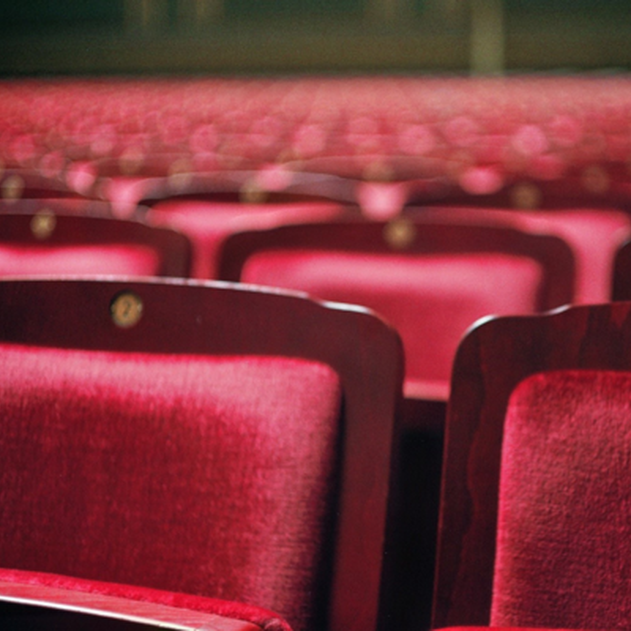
pixel (426, 289) camera range (cm) = 188
the mahogany colored wood at (421, 243) camera range (cm) = 189
3D dist the velvet seat cushion at (409, 295) to pixel (535, 324) (cm) = 58
Distance (pixel (426, 289), the mahogany colored wood at (421, 243)) (cm) = 7
the velvet seat cushion at (409, 295) depth from viewpoint (cm) = 188
pixel (535, 324) camera range (cm) = 131
pixel (93, 388) z-depth (cm) = 138
